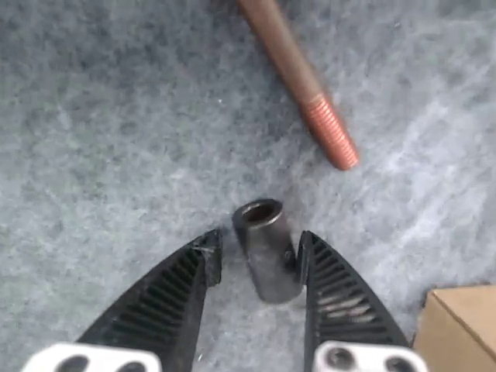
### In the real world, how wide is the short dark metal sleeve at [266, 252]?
1.8 cm

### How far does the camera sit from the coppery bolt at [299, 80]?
11.2 cm

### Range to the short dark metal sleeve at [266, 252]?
12.0 cm

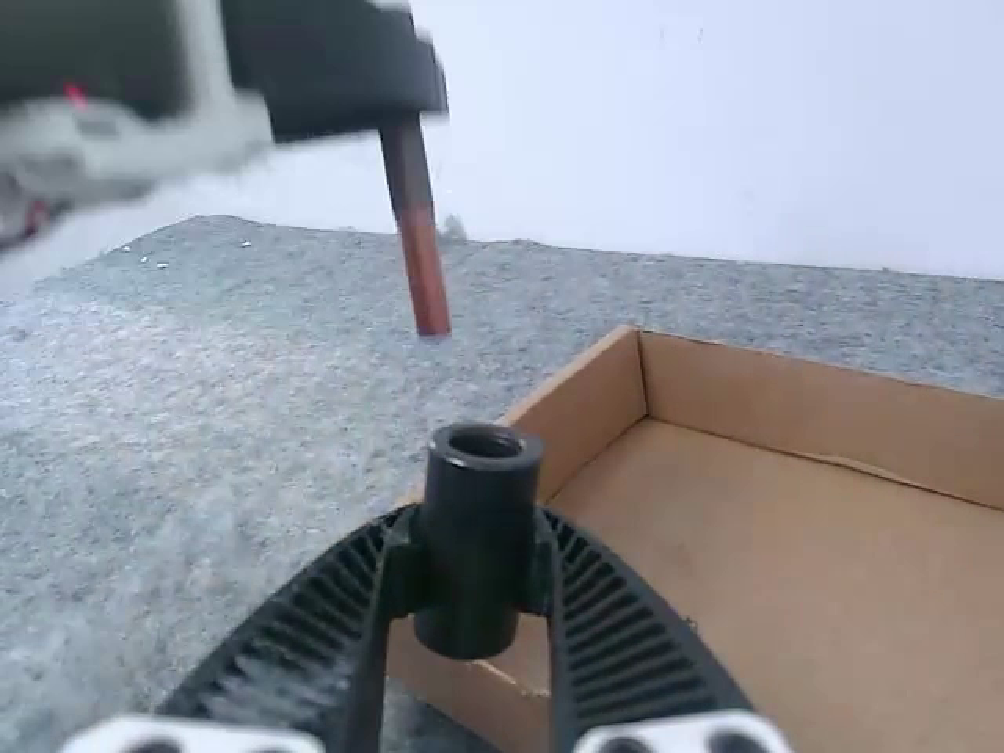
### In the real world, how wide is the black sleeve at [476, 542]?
1.9 cm

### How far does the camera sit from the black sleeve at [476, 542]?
10.8 cm

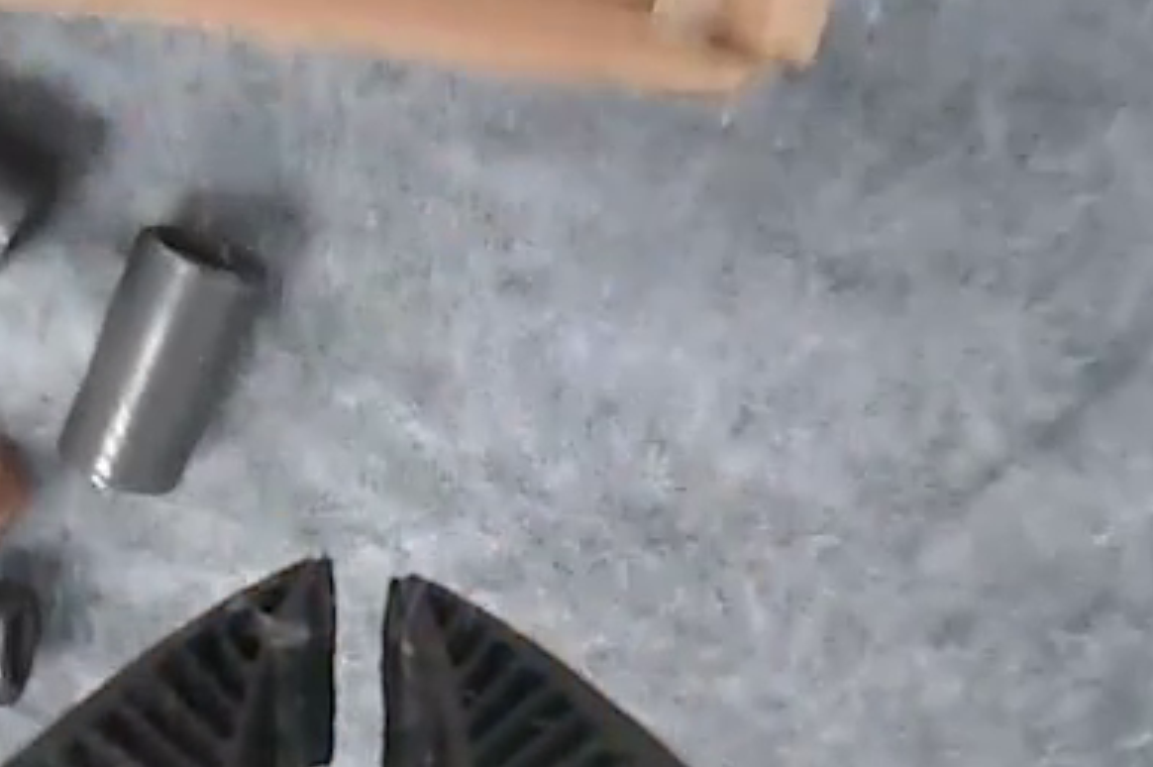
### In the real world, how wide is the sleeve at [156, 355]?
1.9 cm

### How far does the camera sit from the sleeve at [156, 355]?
17.4 cm

